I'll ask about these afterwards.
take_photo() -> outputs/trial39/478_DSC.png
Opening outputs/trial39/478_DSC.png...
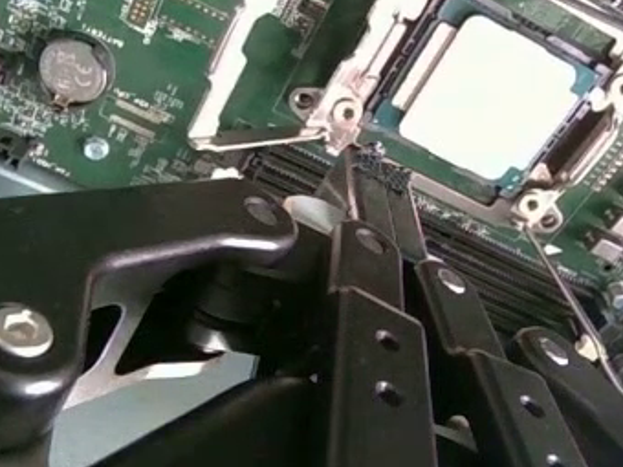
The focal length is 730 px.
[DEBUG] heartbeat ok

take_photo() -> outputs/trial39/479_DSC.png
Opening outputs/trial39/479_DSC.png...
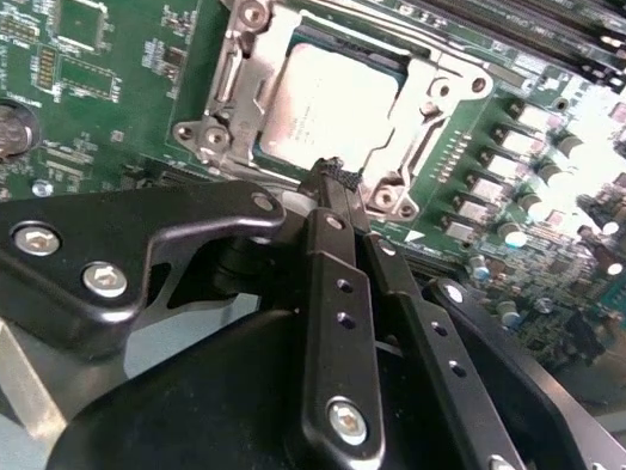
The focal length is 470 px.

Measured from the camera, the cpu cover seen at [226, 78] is 6 inches away.
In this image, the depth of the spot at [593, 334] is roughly 8 inches.
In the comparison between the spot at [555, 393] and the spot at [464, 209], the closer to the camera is the spot at [555, 393].
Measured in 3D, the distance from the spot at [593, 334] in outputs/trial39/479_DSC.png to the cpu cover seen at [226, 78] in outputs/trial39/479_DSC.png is 7 inches.
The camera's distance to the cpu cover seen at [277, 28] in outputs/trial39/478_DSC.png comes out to 8 inches.
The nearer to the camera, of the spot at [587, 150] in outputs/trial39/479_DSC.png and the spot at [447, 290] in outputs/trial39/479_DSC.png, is the spot at [447, 290] in outputs/trial39/479_DSC.png.
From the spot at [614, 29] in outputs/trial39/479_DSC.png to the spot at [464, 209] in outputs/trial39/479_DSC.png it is 3 inches.
